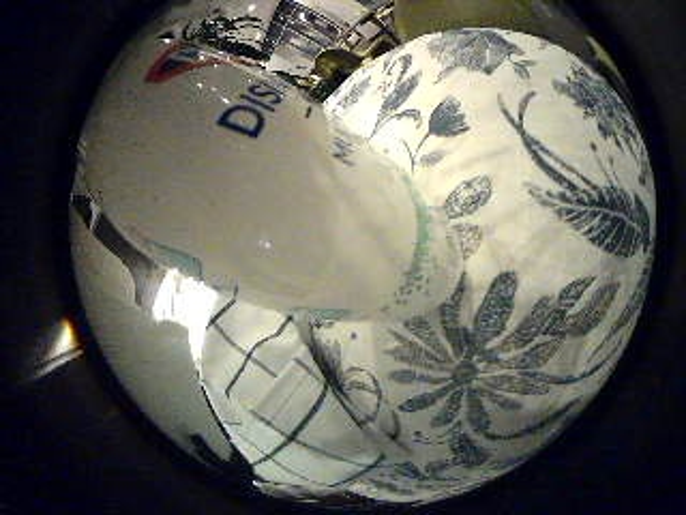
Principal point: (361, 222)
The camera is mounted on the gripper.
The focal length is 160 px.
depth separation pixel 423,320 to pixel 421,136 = 3.3 centimetres
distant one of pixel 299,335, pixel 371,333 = Pixel 299,335
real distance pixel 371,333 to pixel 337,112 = 31.2 centimetres
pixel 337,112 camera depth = 25.2 centimetres
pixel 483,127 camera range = 7.5 centimetres
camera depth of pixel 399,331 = 8.4 centimetres
